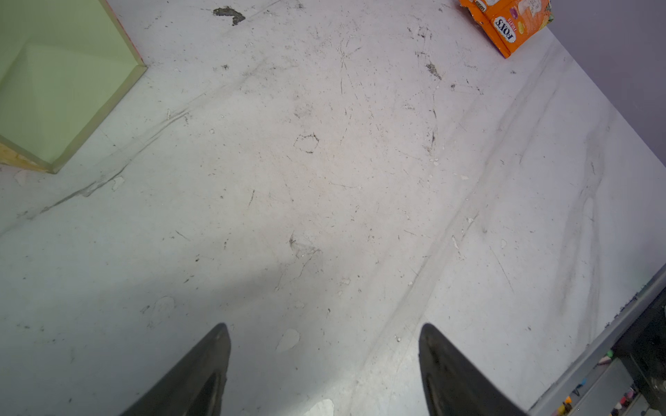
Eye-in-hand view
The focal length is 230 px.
> Estimate the extra distance from the camera to the spot at pixel x=469, y=296 compared with the spot at pixel x=461, y=374. In inches, please.
5.5 in
> what depth is the spot at pixel x=525, y=34 at
In inches, please.
14.7 in
> What depth does the camera see the spot at pixel x=236, y=142 at, in inches?
8.1 in
> Which is closer to where the photo was taken from, the spot at pixel x=479, y=99 or the spot at pixel x=508, y=25?
the spot at pixel x=479, y=99
> What's the distance to the spot at pixel x=600, y=49 from the camera position, in inches?
17.7 in
> what is distance between the spot at pixel x=600, y=49 and the spot at pixel x=469, y=296
In inches, please.
23.1 in
